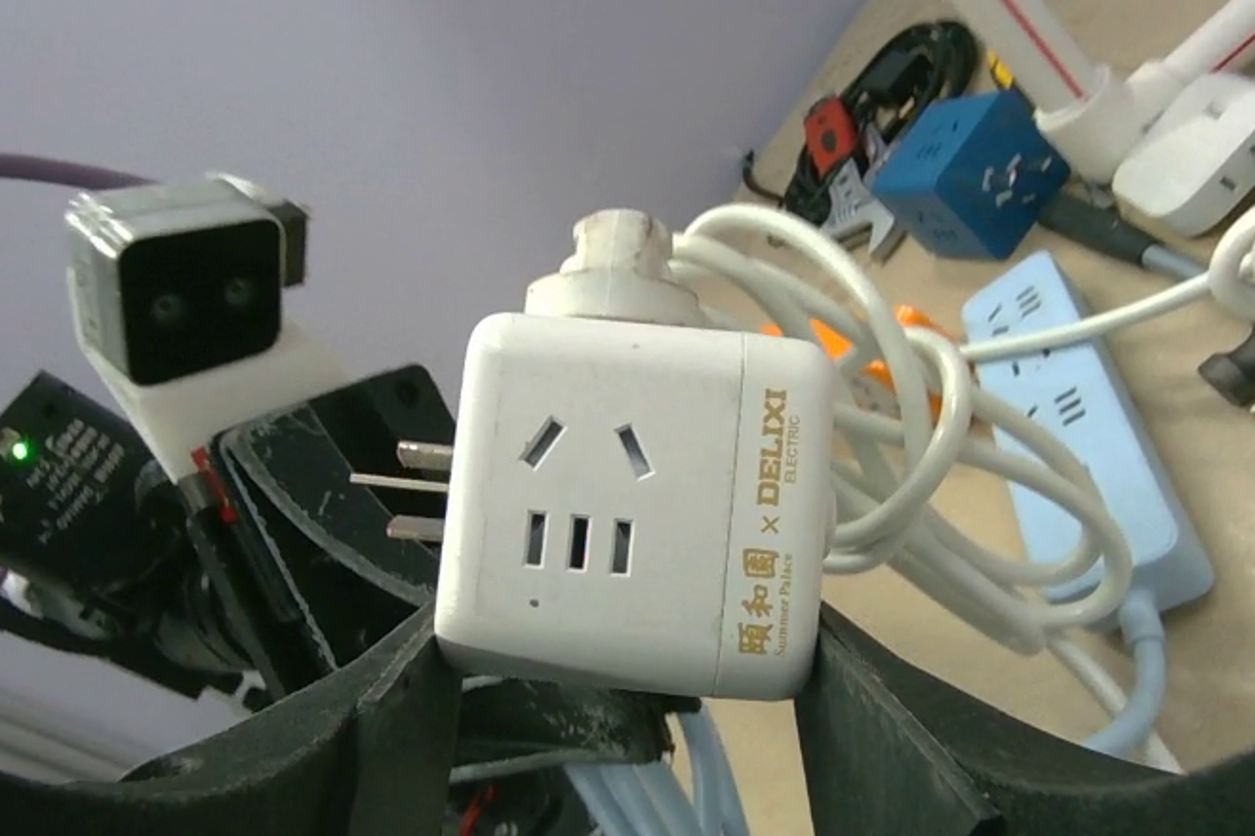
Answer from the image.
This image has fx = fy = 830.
I'm trying to tell which is farther from the camera, the white socket block at column 638, row 515 or the white plug at column 1193, row 170. Answer: white plug
Determine the physical width of the white socket block at column 638, row 515. (Unit: cm) Number only. Answer: 5.4
Find the distance between the blue power strip and the camera. (Unit: cm) Number only. Answer: 30.1
